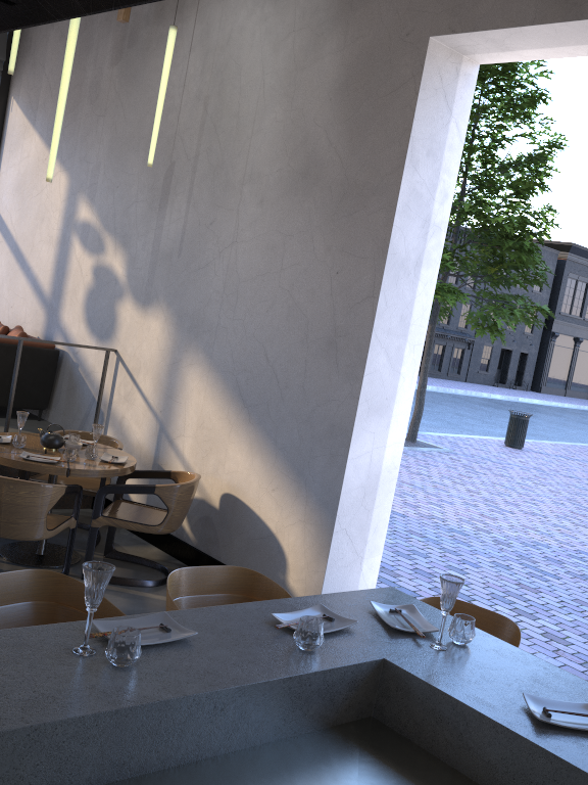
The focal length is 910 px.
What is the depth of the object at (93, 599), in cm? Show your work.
Edge pixels: (100, 561), (77, 655)
Physical size: about 24.8 cm
Size in pixels = sqrt((100 - 77)^2 + (655 - 561)^2) = 97 px
Distance = focal length * physical size / size in pixels = 910 * 24.8 / 97 = 232.7 cm
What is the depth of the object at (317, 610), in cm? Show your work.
Edge pixels: (272, 614), (354, 622)
Physical size: about 25.8 cm
Size in pixels = sqrt((354 - 272)^2 + (622 - 614)^2) = 82 px
Distance = focal length * physical size / size in pixels = 910 * 25.8 / 82 = 286.3 cm
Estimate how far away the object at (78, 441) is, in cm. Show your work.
Edge pixels: (64, 441), (93, 439)
Physical size: about 21.9 cm
Size in pixels = sqrt((93 - 64)^2 + (441 - 439)^2) = 29 px
Distance = focal length * physical size / size in pixels = 910 * 21.9 / 29 = 687.2 cm
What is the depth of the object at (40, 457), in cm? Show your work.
Edge pixels: (20, 455), (60, 461)
Physical size: about 26.6 cm
Size in pixels = sqrt((60 - 20)^2 + (461 - 455)^2) = 40 px
Distance = focal length * physical size / size in pixels = 910 * 26.6 / 40 = 605.1 cm
